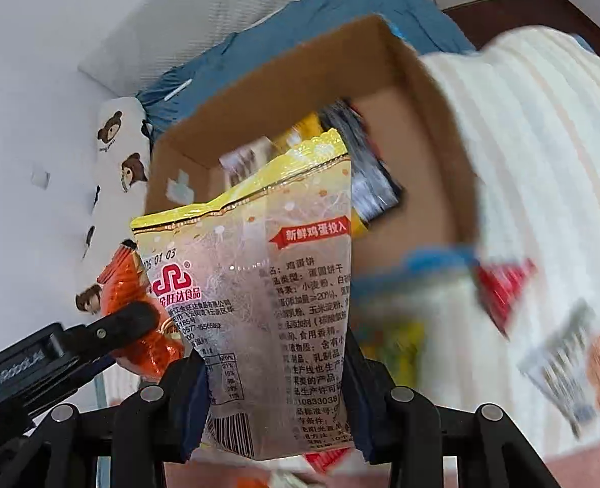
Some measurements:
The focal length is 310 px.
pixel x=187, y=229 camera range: 0.086 meters.
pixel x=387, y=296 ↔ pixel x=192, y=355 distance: 0.207 meters.
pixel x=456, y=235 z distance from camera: 0.248 meters.
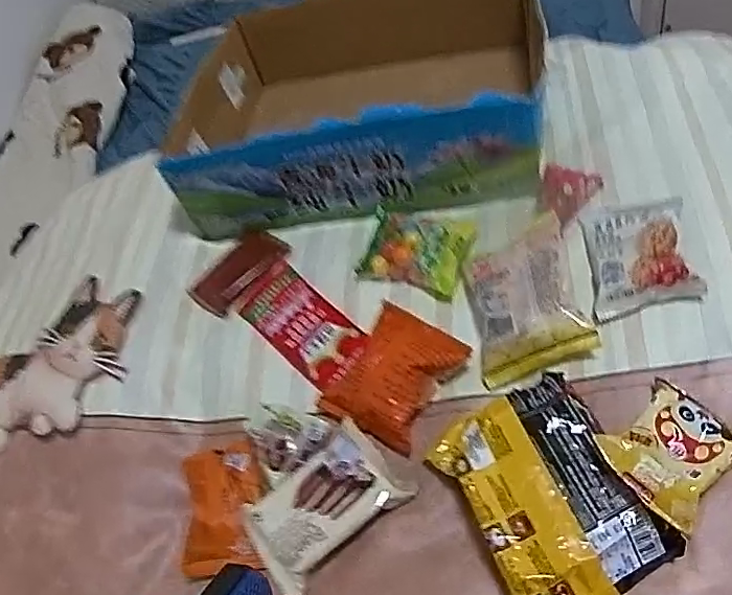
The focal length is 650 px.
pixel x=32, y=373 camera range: 0.661 meters.
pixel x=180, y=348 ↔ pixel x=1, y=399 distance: 0.251 meters.
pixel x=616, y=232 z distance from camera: 0.550 meters.
